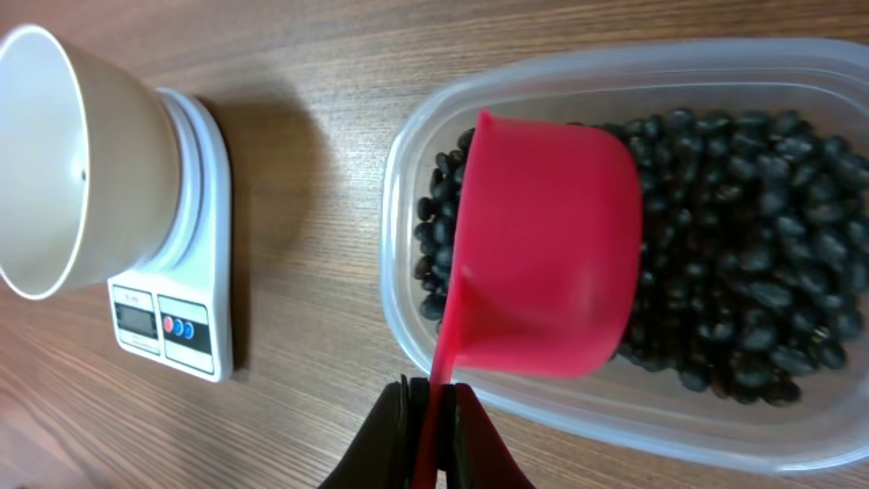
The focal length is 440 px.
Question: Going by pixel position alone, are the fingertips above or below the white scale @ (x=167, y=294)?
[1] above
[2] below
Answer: 2

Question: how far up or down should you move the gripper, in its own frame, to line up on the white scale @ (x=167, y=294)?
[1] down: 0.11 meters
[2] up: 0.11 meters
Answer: 1

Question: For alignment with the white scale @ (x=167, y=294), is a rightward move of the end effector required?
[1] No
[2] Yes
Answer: 1

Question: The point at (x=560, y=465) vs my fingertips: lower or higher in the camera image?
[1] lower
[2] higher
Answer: 1

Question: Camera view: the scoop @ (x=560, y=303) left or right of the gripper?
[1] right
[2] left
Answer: 1

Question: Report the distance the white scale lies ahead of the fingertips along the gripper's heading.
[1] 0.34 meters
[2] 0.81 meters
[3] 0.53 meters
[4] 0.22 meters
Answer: 4

